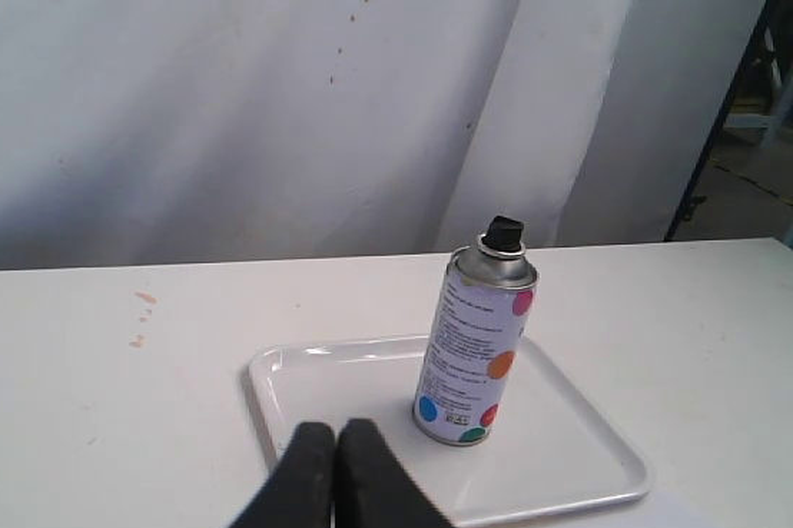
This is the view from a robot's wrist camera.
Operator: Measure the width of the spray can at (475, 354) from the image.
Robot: 6.1 cm.
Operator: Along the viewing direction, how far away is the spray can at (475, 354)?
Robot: 48.7 cm.
